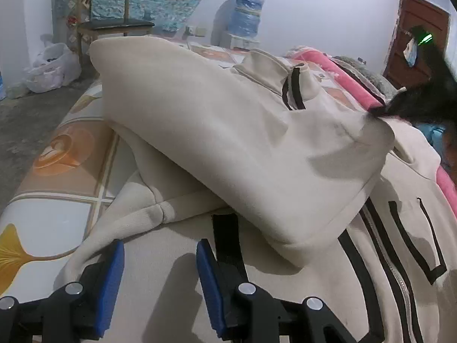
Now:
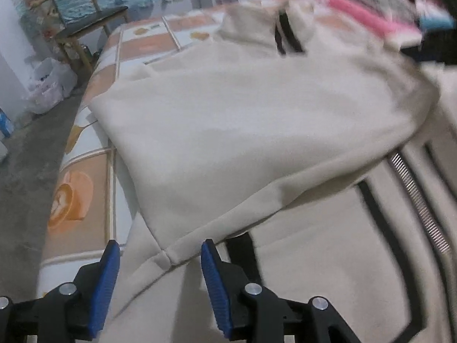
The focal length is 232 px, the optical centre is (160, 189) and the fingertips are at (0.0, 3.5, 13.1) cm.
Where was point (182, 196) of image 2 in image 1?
[182, 167]
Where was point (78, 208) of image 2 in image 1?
[74, 156]
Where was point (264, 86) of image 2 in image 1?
[265, 117]
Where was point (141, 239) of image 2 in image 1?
[136, 191]
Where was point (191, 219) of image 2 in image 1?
[188, 185]
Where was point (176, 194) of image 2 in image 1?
[176, 164]
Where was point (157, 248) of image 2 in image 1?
[152, 201]
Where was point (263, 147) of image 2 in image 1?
[247, 161]
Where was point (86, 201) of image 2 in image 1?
[84, 153]
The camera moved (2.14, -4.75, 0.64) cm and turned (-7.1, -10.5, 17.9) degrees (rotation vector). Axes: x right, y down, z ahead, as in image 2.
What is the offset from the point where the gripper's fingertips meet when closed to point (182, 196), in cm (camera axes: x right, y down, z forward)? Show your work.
Same point in image 1: (182, 167)
Lens distortion: small
With the camera's turn undone = (182, 167) rotated by (7.1, 10.5, -17.9) degrees = (213, 124)
Parallax in y = 124 - 196 = -72 px
Pixels from centre = 124 - 189 = -65 px
Depth = (focal length · move down - pixels from centre · move ahead) / parallax = (232 · (-4.75) - (-65) · 0.64) / (-72) = (-1102 - (-41.6)) / (-72) = -1060.4 / (-72) = 14.7 cm
Right of the camera = (x - centre x) · depth / focal length = (182 - 160) · 14.7 / 232 = 1.4 cm
Down from the camera = (y - centre y) · depth / focal length = (196 - 189) · 14.7 / 232 = 0.4 cm
Offset = (right, down, depth) - fingertips = (1.4, 0.4, 14.7) - (0.0, 3.5, 13.1) = (1.4, -3.1, 1.6) cm
Would the fingertips close on that exact spot? no
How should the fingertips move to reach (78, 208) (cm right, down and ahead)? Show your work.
Same point in image 1: (74, 156)
Lens distortion: small
With the camera's turn undone = (74, 156) rotated by (7.1, 10.5, -17.9) degrees = (108, 150)
Parallax in y = 150 - 208 = -58 px
Pixels from centre = 150 - 189 = -39 px
Depth = (focal length · move down - pixels from centre · move ahead) / parallax = (232 · (-4.75) - (-39) · 0.64) / (-58) = (-1102 - (-24.96)) / (-58) = -1077.04 / (-58) = 18.6 cm
Right of the camera ≈ -6.9 cm
Down from the camera ≈ 1.6 cm
Offset = (right, down, depth) - fingertips = (-6.9, 1.6, 18.6) - (0.0, 3.5, 13.1) = (-6.9, -1.9, 5.5) cm
Would the fingertips close on that exact spot? no
